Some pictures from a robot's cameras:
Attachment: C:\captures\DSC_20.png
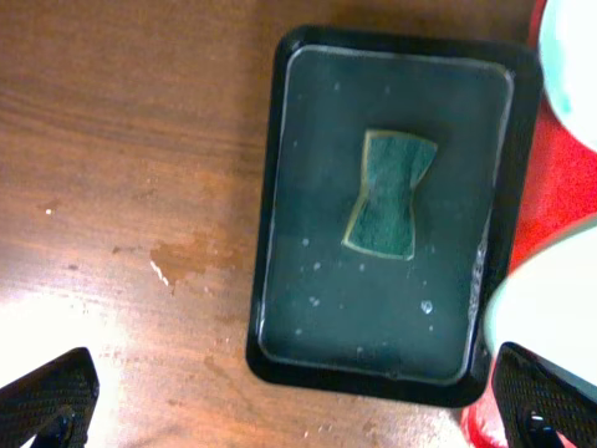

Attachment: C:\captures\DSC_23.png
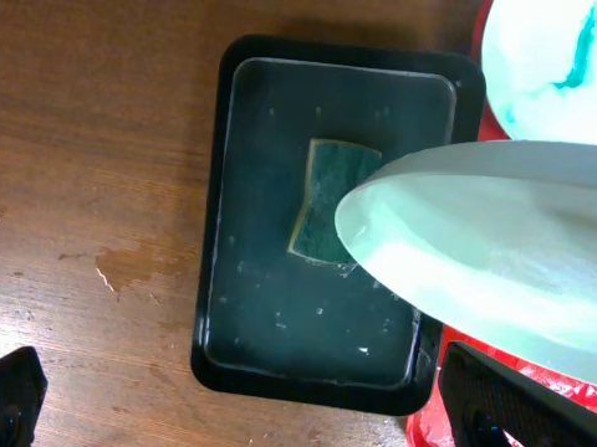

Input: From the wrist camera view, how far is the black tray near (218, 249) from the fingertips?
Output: 9.7 in.
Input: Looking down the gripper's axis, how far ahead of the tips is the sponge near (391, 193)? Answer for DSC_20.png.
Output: 9.2 in.
